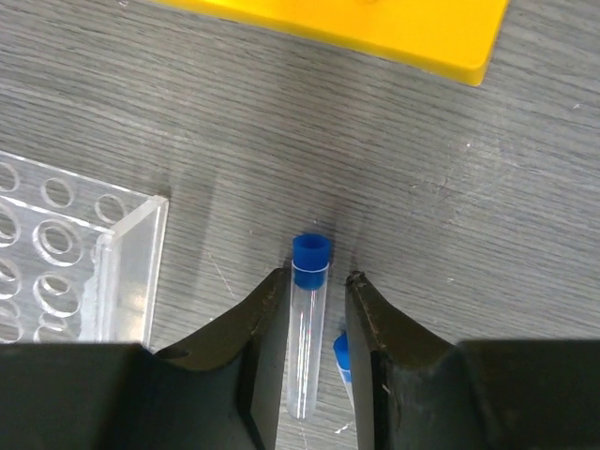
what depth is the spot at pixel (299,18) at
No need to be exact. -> around 11 cm
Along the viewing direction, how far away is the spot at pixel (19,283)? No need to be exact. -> around 17 cm
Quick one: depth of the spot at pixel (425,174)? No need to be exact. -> around 13 cm
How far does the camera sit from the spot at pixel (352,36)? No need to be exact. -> around 11 cm
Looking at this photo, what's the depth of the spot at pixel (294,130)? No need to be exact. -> around 13 cm
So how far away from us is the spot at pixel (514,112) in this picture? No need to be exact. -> around 12 cm
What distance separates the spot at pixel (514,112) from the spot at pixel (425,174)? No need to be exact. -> around 3 cm
